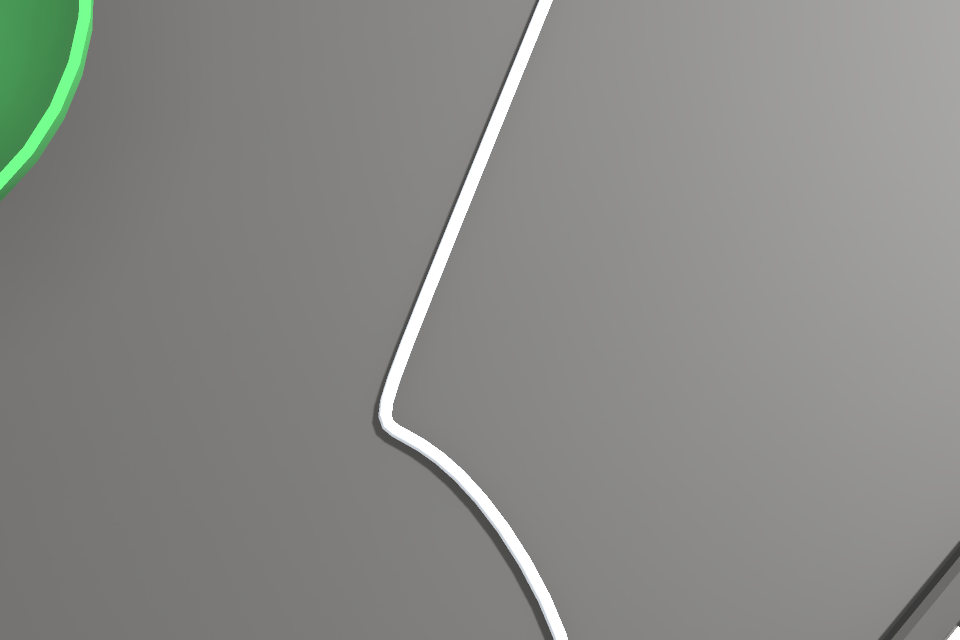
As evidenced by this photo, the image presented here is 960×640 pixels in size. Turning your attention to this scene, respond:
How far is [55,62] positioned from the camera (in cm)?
44.3

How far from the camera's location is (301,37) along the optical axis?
1.521ft

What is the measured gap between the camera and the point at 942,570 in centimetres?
42.7

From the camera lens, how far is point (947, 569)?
42.2 centimetres

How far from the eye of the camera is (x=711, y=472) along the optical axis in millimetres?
438

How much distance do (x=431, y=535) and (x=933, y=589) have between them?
127mm

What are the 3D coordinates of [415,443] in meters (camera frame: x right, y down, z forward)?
(-0.017, 0.032, 0.436)

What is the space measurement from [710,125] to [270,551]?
16.4 cm

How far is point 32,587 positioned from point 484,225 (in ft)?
0.50

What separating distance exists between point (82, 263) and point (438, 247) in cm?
9.6

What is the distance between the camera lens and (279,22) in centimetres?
46.4

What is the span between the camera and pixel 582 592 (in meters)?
0.43

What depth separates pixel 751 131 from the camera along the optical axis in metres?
0.46

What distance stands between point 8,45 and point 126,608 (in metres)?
0.16

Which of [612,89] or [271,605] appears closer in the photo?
[271,605]

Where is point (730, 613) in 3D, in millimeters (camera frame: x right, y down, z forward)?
(64, 75, 430)

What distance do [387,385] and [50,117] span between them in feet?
0.36

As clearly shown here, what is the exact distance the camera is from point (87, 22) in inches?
16.44

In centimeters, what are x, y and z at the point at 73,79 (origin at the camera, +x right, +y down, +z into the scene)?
(-10.0, -5.9, 41.5)
